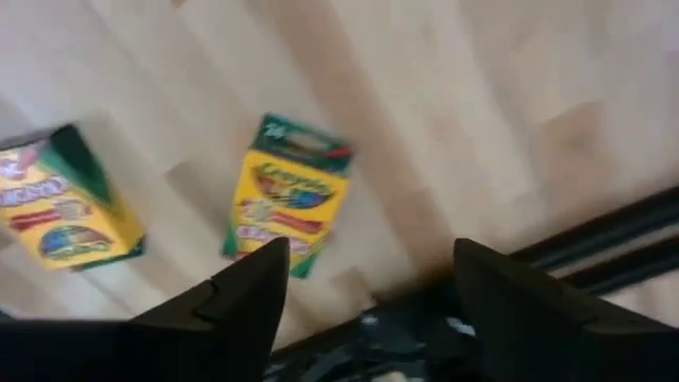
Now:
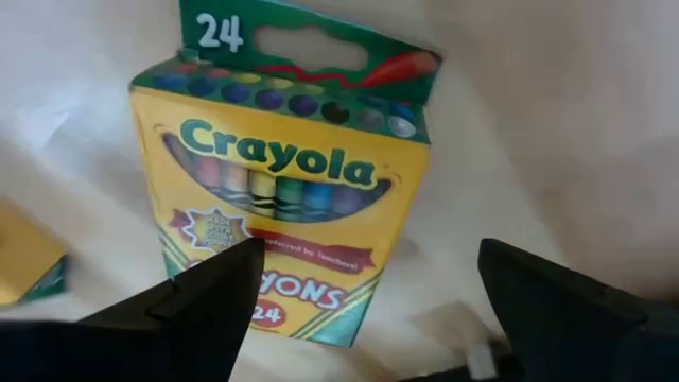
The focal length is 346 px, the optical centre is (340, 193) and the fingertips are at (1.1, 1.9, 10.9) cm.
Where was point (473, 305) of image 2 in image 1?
[363, 271]
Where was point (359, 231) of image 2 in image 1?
[318, 214]
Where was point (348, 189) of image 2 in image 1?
[318, 195]
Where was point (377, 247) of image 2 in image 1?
[324, 221]
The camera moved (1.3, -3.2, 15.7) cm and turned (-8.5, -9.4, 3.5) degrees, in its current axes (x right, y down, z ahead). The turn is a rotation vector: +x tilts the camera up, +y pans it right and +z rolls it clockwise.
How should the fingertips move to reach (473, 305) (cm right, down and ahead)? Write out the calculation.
In image 1: (363, 271)
Lens distortion: small
With the camera's turn undone = (363, 271) rotated by (8.5, 9.4, -3.5) degrees = (423, 216)
Parallax in y = 216 - 305 = -89 px
Pixels from centre = 216 - 193 = 23 px
Depth = (focal length · move down - pixels from centre · move ahead) / parallax = (346 · (-3.2) - 23 · 15.7) / (-89) = (-1107.2 - 361.1) / (-89) = -1468.3 / (-89) = 16.5 cm
Right of the camera = (x - centre x) · depth / focal length = (473 - 340) · 16.5 / 346 = 6.3 cm
Down from the camera = (y - centre y) · depth / focal length = (305 - 193) · 16.5 / 346 = 5.3 cm
Offset = (right, down, depth) - fingertips = (6.3, 5.3, 16.5) - (1.1, 1.9, 10.9) = (5.2, 3.4, 5.6) cm
Would the fingertips close on that exact spot? no
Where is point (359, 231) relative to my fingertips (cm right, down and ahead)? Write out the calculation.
In image 1: (318, 214)
Lens distortion: small
With the camera's turn undone = (318, 214) rotated by (8.5, 9.4, -3.5) degrees = (375, 162)
Parallax in y = 162 - 231 = -69 px
Pixels from centre = 162 - 193 = -31 px
Depth = (focal length · move down - pixels from centre · move ahead) / parallax = (346 · (-3.2) - (-31) · 15.7) / (-69) = (-1107.2 - (-486.7)) / (-69) = -620.5 / (-69) = 9.0 cm
Right of the camera = (x - centre x) · depth / focal length = (359 - 340) · 9.0 / 346 = 0.5 cm
Down from the camera = (y - centre y) · depth / focal length = (231 - 193) · 9.0 / 346 = 1.0 cm
Offset = (right, down, depth) - fingertips = (0.5, 1.0, 9.0) - (1.1, 1.9, 10.9) = (-0.6, -0.9, -1.9) cm
Would the fingertips close on that exact spot? maybe
